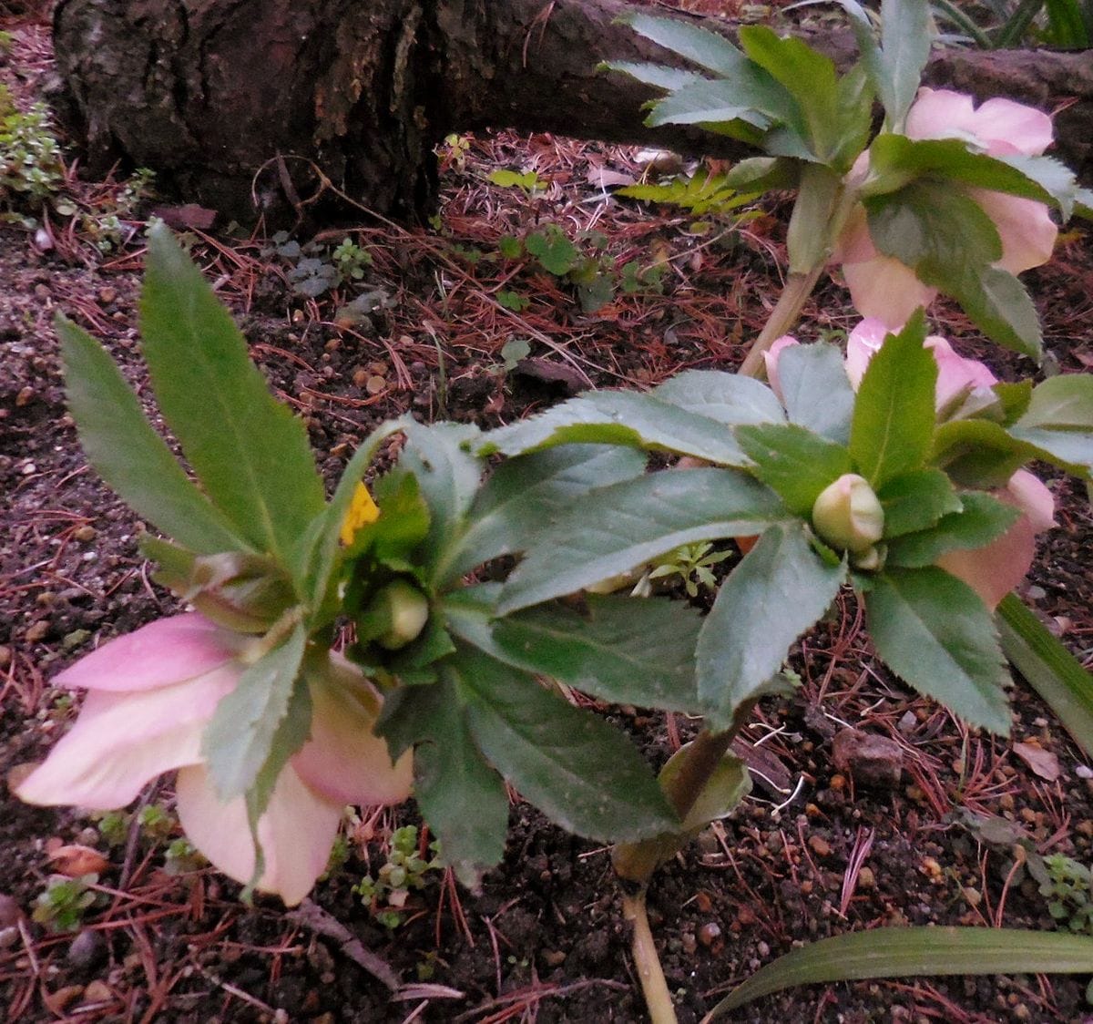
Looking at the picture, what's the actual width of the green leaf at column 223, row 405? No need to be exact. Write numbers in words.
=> two centimetres
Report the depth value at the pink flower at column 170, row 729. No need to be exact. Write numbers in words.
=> nineteen centimetres
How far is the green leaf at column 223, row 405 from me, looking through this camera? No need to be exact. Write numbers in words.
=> twenty-one centimetres
